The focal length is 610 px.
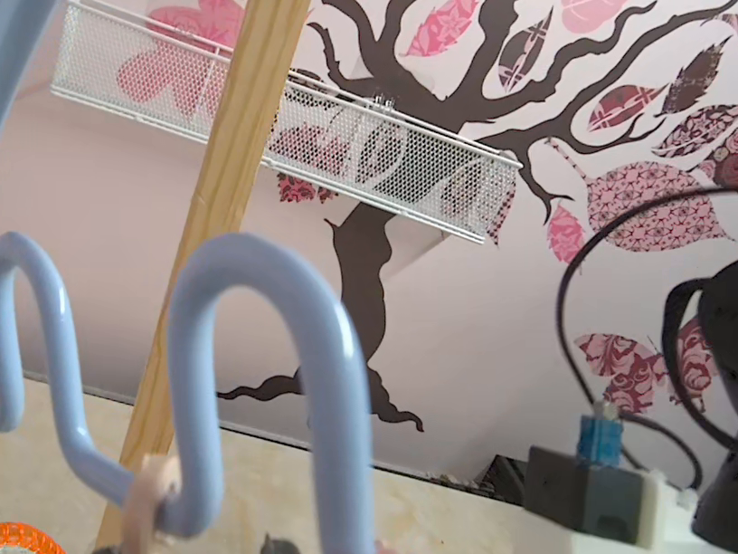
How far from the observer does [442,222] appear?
0.698m

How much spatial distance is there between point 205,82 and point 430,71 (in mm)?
221

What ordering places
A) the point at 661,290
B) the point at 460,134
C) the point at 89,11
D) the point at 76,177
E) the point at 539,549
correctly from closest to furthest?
1. the point at 539,549
2. the point at 89,11
3. the point at 76,177
4. the point at 460,134
5. the point at 661,290

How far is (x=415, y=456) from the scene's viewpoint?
2.744ft

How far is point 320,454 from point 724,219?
801 millimetres

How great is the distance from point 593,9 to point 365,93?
8.61 inches

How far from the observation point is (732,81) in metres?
0.719

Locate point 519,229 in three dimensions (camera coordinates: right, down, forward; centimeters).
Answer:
(14.8, -5.1, 73.1)

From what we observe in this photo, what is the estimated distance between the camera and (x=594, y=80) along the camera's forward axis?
0.680 meters

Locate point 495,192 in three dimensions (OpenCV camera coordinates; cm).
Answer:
(12.0, -8.5, 70.2)

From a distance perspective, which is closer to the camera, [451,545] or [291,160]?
[291,160]

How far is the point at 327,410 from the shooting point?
0.077 metres

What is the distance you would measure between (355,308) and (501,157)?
0.213 meters

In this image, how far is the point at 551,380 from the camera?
82.9cm

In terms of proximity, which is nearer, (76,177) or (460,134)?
(76,177)

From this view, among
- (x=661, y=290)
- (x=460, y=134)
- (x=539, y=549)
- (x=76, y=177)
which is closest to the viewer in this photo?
(x=539, y=549)

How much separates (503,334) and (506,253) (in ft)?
0.320

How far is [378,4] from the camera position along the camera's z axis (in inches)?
23.34

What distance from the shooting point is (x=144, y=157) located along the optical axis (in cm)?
59.6

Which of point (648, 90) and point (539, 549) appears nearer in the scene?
point (539, 549)

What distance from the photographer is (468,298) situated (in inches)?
29.68

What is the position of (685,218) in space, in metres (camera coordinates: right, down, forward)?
(0.317, -0.062, 0.775)

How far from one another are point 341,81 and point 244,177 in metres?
0.376
